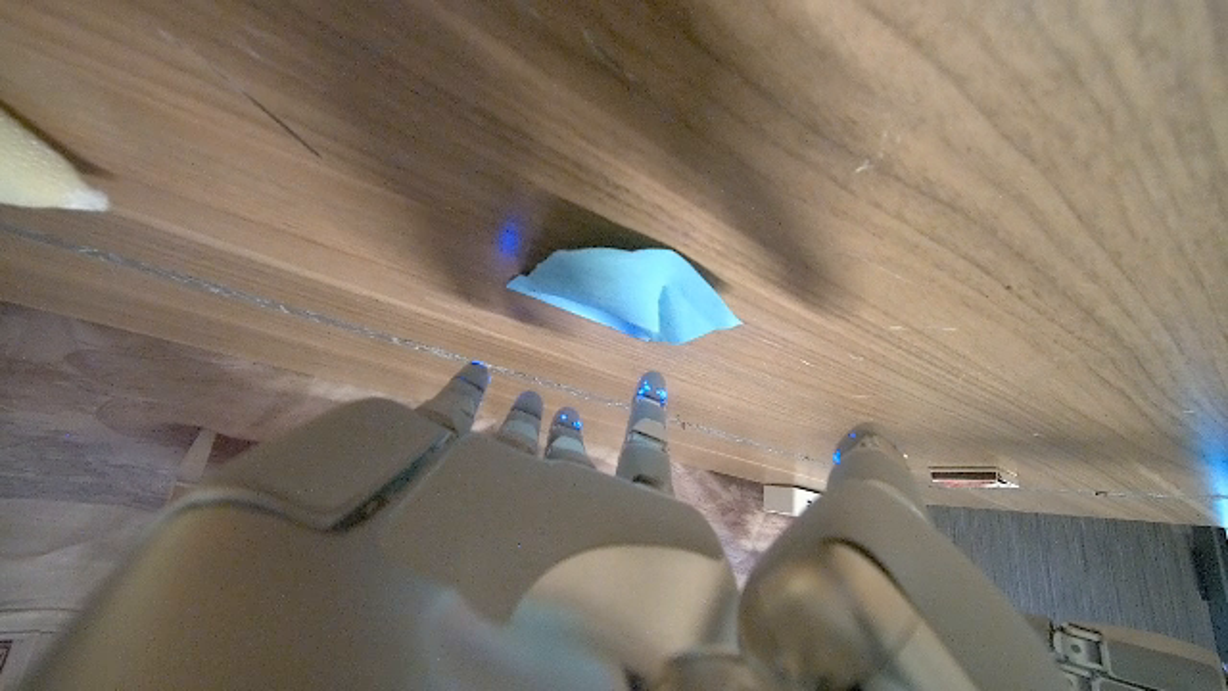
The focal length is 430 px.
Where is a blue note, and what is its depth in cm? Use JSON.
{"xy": [624, 294], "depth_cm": 17.1}
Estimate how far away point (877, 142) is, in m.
0.095
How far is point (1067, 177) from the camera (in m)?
0.095
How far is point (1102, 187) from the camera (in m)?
0.096
